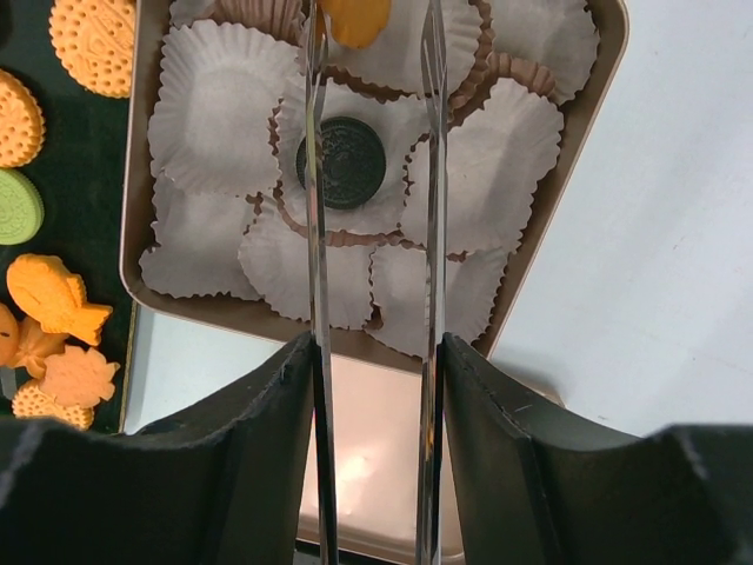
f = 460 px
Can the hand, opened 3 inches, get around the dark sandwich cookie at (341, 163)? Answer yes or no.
Yes
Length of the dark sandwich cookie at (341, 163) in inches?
1.8 inches
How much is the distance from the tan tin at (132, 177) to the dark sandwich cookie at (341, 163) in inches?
3.8 inches
